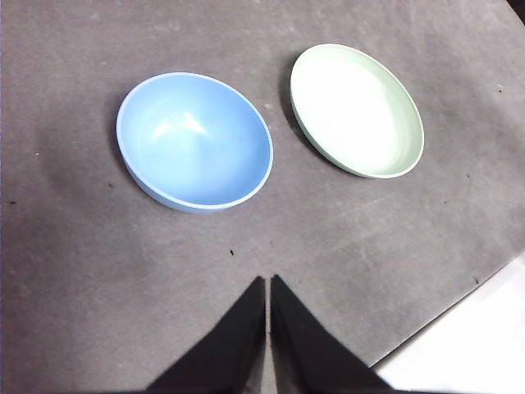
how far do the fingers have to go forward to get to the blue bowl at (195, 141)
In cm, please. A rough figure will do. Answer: 27 centimetres
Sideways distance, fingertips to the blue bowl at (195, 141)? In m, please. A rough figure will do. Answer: 0.07 metres to the left
